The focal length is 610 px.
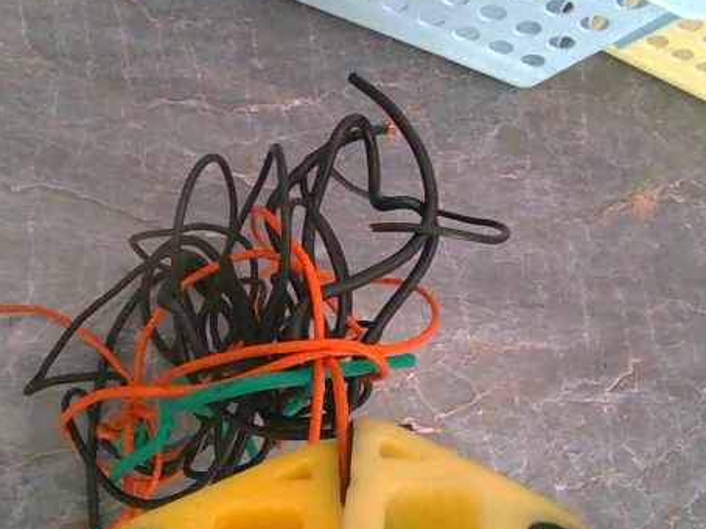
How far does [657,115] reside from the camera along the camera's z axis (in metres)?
0.28

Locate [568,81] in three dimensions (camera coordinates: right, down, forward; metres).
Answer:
(0.095, -0.080, 0.266)

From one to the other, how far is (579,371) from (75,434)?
0.18 metres

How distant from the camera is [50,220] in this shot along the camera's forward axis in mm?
175

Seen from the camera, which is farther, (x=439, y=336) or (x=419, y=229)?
(x=439, y=336)

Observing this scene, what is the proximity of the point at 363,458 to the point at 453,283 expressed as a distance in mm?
155

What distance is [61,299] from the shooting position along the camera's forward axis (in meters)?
0.17

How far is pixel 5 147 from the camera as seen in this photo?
0.567 feet

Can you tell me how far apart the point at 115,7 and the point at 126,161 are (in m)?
0.05

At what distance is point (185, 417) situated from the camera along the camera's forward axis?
172mm

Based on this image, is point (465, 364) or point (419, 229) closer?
point (419, 229)

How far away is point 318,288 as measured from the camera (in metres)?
0.12

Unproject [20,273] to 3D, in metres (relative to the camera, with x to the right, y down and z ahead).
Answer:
(-0.094, 0.002, 0.170)

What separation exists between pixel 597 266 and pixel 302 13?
156 mm

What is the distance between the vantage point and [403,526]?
0.07 metres

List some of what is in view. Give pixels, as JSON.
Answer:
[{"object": "cables", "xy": [269, 307]}]

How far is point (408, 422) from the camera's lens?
211 millimetres

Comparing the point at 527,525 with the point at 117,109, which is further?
the point at 117,109
